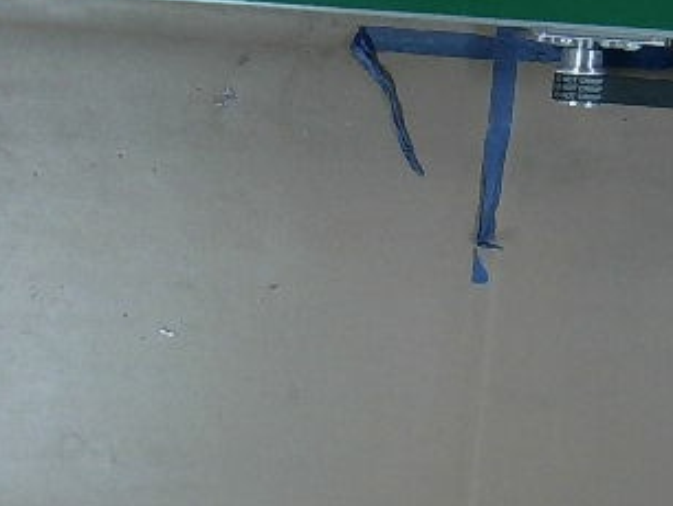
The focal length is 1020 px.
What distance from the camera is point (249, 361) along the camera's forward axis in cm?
46.7

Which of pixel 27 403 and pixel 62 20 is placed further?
pixel 27 403

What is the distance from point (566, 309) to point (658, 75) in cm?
11.5

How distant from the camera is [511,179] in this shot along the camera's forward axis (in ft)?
1.463

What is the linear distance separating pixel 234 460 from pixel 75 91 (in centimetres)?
17.9

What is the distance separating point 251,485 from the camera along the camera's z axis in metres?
0.478

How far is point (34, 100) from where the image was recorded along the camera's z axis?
0.450m

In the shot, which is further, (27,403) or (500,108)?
(27,403)

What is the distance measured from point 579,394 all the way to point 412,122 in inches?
5.75

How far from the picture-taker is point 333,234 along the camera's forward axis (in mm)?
454

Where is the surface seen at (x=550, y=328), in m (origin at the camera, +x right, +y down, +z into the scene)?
(0.097, 0.034, 0.457)

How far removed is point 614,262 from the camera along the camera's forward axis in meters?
0.450

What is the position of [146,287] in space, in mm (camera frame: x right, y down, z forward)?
(-85, 16, 463)

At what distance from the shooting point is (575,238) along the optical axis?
449 millimetres

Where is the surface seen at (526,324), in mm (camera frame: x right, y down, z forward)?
(86, 32, 458)

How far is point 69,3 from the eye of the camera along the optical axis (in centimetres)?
44.2

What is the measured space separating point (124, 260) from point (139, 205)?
26mm

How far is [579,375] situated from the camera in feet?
1.512

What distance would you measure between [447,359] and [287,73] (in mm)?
144

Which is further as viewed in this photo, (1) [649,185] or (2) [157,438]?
(2) [157,438]

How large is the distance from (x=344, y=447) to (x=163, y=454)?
0.084m
